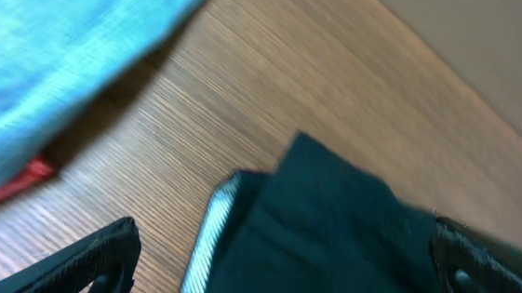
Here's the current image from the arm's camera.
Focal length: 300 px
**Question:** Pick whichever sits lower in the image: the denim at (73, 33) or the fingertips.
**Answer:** the fingertips

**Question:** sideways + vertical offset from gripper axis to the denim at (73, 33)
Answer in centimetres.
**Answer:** 12.3 left, then 4.4 up

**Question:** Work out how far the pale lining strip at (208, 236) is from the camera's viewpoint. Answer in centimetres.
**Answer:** 18.3

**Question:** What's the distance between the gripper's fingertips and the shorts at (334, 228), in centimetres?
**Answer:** 13.7

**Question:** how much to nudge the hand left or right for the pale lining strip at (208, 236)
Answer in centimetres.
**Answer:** 4.7 left

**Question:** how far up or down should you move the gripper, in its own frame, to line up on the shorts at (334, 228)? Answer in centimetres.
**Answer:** 9.2 down

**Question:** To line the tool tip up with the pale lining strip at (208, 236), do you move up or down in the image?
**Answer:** down

